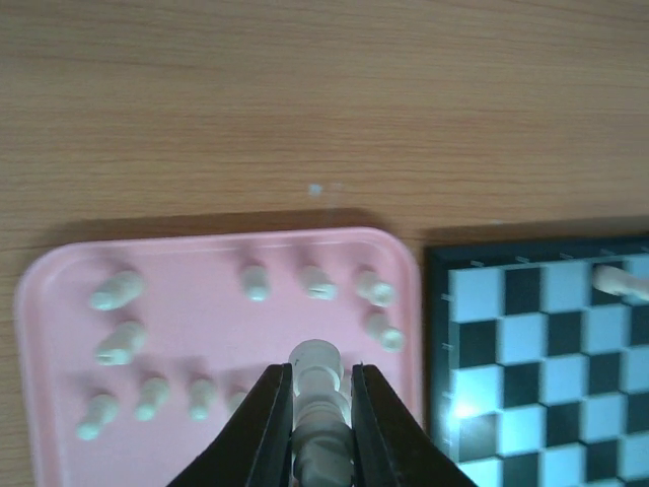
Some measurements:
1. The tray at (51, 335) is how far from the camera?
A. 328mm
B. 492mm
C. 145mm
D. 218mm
D
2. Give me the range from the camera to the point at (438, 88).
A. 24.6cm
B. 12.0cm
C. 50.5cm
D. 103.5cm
A
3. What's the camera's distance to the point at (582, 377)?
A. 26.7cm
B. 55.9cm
A
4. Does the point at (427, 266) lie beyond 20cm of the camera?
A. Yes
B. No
A
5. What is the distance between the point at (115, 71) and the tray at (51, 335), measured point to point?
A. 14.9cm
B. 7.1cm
A
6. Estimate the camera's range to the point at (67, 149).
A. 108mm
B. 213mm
B
